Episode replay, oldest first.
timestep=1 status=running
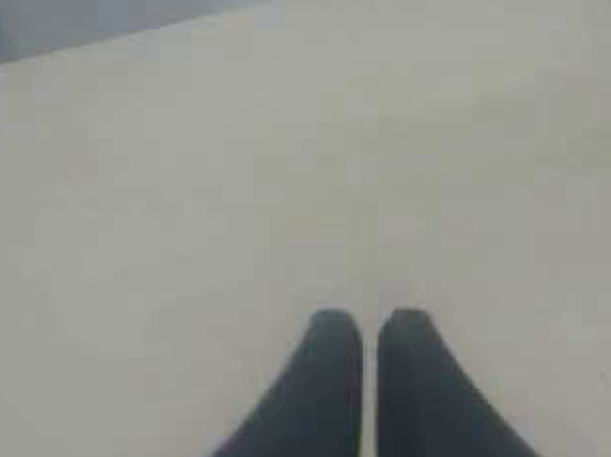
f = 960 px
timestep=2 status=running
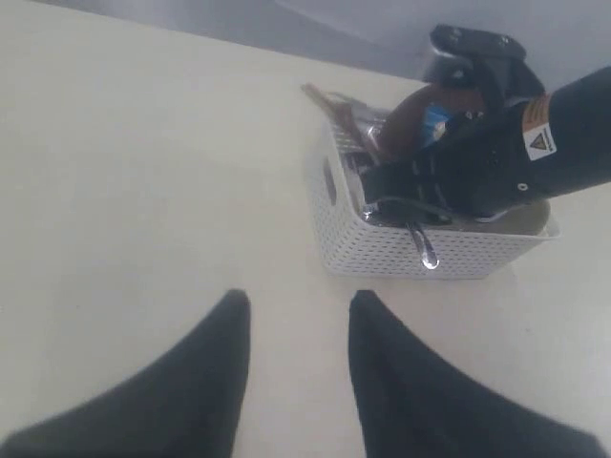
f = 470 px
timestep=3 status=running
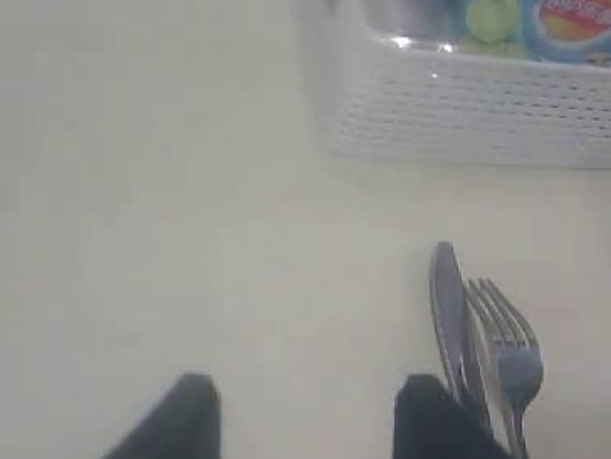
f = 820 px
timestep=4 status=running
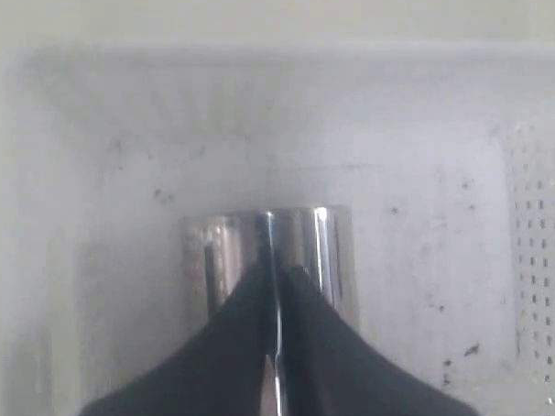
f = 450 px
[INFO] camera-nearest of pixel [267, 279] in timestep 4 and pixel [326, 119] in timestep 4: Pixel [267, 279] in timestep 4
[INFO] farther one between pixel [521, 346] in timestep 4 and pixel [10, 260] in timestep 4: Pixel [521, 346] in timestep 4
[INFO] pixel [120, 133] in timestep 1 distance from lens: 59.9 cm
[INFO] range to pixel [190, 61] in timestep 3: 43.6 cm
